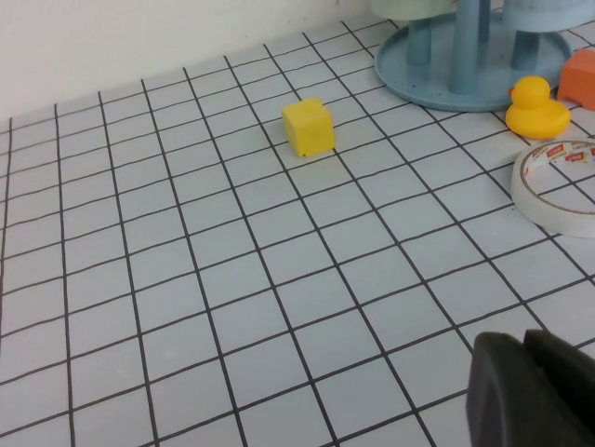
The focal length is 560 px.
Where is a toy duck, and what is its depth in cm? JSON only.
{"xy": [536, 106], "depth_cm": 46.3}
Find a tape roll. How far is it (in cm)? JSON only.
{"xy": [562, 182], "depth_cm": 43.2}
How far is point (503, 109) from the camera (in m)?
0.506
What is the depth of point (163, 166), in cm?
51.5
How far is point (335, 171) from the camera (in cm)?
47.9
